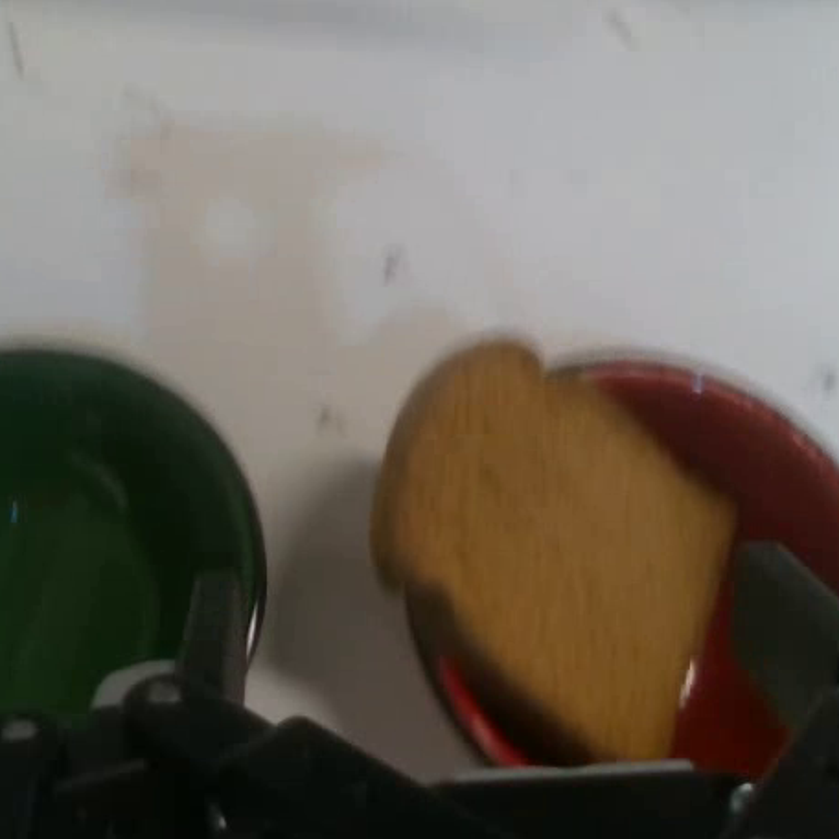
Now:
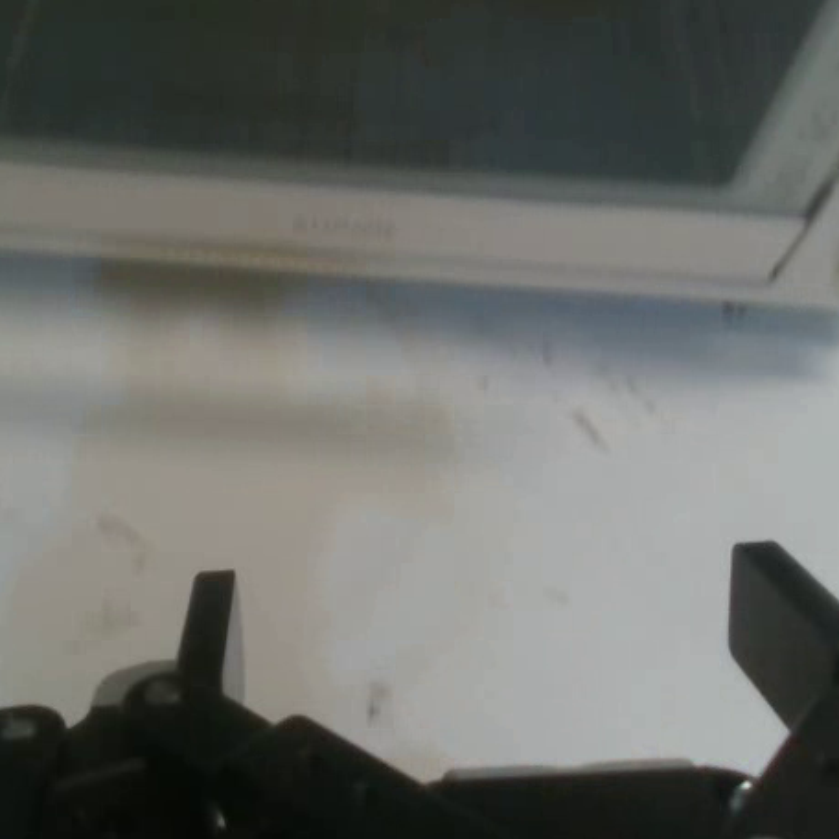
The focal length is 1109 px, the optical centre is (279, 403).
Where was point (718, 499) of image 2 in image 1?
[744, 96]
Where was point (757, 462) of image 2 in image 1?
[786, 65]
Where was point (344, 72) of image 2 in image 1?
out of view
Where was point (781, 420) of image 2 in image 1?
[813, 28]
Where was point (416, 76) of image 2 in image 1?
out of view
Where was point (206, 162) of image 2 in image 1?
out of view
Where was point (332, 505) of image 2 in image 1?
[357, 88]
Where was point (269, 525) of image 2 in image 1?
[293, 103]
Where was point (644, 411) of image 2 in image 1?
[678, 14]
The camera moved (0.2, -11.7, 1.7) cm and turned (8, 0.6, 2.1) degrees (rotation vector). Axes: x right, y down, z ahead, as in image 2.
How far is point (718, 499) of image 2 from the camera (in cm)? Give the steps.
Match in image 1: (744, 96)
Lens distortion: small
Without the rotation = (744, 96) rotated by (-8, -0.6, -2.1) degrees = (709, 243)
Shift in y = 243 − 499 = -256 px
Pixels from centre = 243 − 403 = -160 px
Depth = (focal length × move down − pixels from centre × move ahead) ÷ shift = (1109 × (-11.7) − (-160) × 1.7) ÷ (-256) = (-12975.3 − (-272)) ÷ (-256) = -12703.3 ÷ (-256) = 49.6 cm
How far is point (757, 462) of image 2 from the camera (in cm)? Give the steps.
Match in image 1: (786, 65)
Lens distortion: small
Without the rotation = (786, 65) rotated by (-8, -0.6, -2.1) degrees = (746, 212)
Shift in y = 212 − 462 = -250 px
Pixels from centre = 212 − 403 = -191 px
Depth = (focal length × move down − pixels from centre × move ahead) ÷ shift = (1109 × (-11.7) − (-191) × 1.7) ÷ (-250) = (-12975.3 − (-324.7)) ÷ (-250) = -12650.6 ÷ (-250) = 50.6 cm
